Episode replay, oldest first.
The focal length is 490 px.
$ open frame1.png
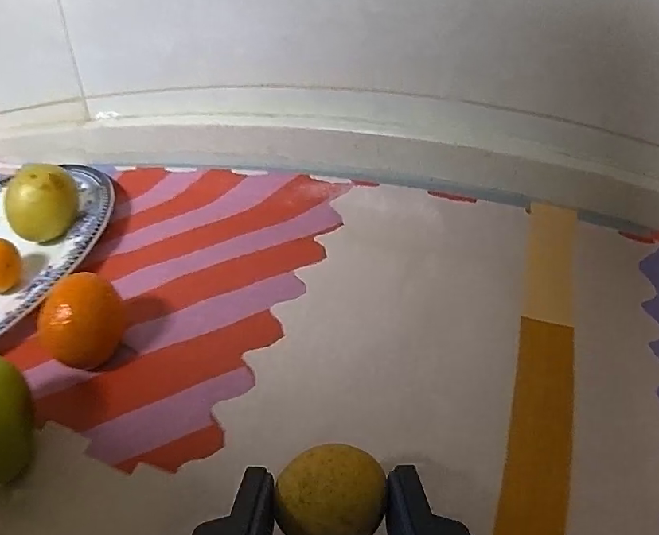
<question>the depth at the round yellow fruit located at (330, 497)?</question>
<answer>9.7 cm.</answer>
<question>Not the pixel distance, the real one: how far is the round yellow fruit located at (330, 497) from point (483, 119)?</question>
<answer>21.0 cm.</answer>
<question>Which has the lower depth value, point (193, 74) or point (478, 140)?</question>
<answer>Point (478, 140).</answer>
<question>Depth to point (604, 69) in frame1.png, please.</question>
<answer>20.2 cm.</answer>
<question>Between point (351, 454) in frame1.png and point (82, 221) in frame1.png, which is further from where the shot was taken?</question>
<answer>Point (82, 221) in frame1.png.</answer>
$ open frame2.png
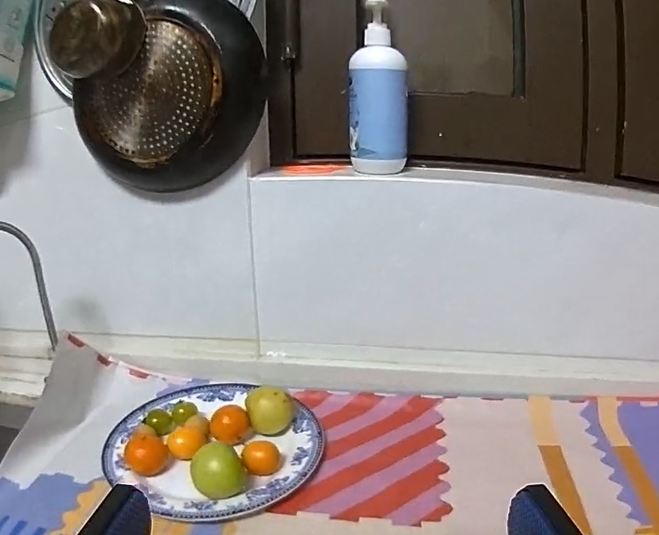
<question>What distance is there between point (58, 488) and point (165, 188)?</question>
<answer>32.5 cm.</answer>
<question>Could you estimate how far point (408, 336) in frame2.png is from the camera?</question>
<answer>52.7 cm.</answer>
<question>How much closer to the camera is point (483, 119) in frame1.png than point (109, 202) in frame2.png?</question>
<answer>29.1 cm.</answer>
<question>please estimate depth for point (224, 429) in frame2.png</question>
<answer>44.0 cm.</answer>
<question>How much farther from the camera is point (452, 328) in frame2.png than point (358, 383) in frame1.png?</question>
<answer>33.7 cm.</answer>
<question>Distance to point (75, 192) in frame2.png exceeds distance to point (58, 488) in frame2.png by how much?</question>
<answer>15.7 cm.</answer>
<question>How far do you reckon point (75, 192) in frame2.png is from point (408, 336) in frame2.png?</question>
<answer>42.9 cm.</answer>
